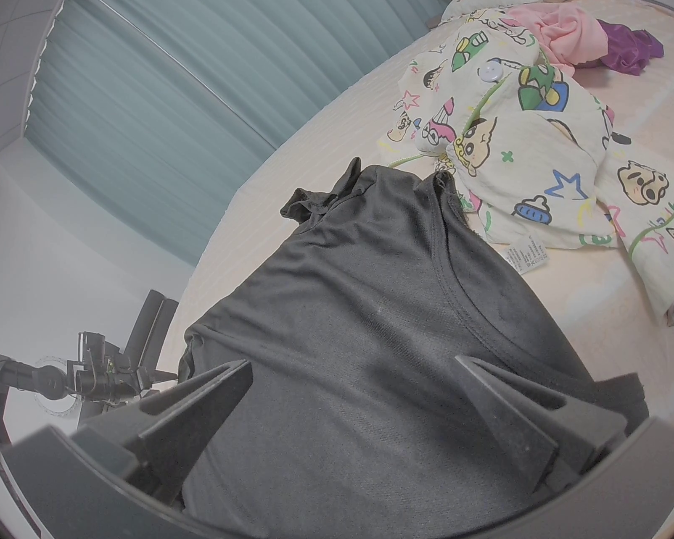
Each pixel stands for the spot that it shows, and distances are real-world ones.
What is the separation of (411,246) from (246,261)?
35.7cm

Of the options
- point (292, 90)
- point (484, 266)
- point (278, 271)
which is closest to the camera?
point (484, 266)

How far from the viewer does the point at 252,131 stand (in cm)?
128.9

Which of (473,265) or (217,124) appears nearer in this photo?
(473,265)

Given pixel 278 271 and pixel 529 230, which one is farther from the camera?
pixel 278 271

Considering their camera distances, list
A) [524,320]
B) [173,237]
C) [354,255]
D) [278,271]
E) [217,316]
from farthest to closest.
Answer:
[173,237]
[217,316]
[278,271]
[354,255]
[524,320]

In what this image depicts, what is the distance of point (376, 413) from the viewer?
0.126 meters

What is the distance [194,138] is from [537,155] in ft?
6.156

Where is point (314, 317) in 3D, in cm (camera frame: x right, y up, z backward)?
(-2.2, -4.7, -20.8)

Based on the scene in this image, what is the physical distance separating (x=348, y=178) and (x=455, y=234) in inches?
6.28

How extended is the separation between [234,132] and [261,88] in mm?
364

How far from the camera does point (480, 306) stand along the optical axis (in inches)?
4.56

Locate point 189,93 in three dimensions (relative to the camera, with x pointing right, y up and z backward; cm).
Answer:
(-100.8, 115.0, -101.6)

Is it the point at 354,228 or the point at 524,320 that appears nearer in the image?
the point at 524,320

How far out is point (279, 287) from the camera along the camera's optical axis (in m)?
0.277

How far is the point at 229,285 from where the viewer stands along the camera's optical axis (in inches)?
16.95

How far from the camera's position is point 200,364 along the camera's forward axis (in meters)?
0.318

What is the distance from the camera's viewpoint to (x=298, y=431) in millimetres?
157

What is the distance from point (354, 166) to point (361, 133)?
7.33 inches

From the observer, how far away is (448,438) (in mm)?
91

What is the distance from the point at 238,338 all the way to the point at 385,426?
24.0 cm

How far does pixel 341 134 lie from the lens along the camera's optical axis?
1.550ft

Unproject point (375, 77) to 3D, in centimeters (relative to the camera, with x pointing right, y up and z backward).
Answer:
(14.6, 74.6, -65.9)
